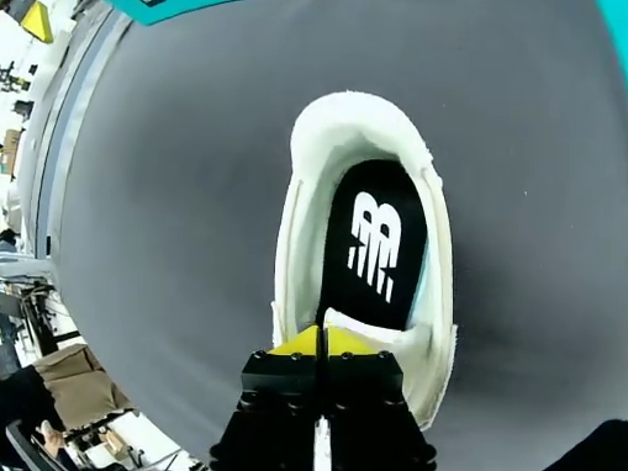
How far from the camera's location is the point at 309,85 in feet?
0.645

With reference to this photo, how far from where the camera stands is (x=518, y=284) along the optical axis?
0.497 feet

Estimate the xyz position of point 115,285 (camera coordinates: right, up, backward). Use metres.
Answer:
(-0.290, -0.073, -0.291)

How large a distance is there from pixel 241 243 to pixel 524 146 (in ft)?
0.828

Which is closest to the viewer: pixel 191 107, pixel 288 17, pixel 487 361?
pixel 487 361

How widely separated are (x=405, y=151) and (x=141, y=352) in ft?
1.278

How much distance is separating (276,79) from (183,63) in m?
0.159

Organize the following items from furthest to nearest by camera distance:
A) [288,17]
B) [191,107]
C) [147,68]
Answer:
[147,68] → [191,107] → [288,17]

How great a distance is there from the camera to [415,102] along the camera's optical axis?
0.172m

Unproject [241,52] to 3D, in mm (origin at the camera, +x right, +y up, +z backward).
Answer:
(-80, 194, -218)

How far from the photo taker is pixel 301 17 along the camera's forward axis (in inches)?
7.75

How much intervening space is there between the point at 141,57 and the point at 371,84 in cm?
39.6

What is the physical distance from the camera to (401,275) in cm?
13.4

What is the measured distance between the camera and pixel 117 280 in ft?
0.945

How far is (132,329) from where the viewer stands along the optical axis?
28.1 cm

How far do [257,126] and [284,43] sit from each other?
94 millimetres

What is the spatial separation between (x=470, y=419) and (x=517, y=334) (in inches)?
3.61

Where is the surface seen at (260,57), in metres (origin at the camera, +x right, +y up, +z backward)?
(-0.055, 0.177, -0.211)

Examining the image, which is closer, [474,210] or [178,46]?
[474,210]

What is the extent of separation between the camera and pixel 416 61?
168 mm

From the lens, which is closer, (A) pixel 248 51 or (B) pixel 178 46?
(A) pixel 248 51

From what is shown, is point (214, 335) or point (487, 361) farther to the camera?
point (214, 335)

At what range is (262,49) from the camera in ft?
0.691
